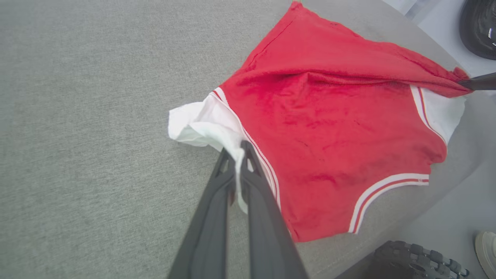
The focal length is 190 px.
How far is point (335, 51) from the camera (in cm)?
28.4
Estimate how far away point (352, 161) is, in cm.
21.1
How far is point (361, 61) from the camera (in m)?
0.274
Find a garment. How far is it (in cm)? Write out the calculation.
Position in the image: (343, 105)
Endpoints: (253, 51), (413, 185)
Span in the image = √((413 - 253)² + (185 - 51)²) = 209 px
Actual span ≈ 27.4 cm
Depth = focal length · actual span / span in the image = 190 · 27.4 / 209 = 24.9 cm
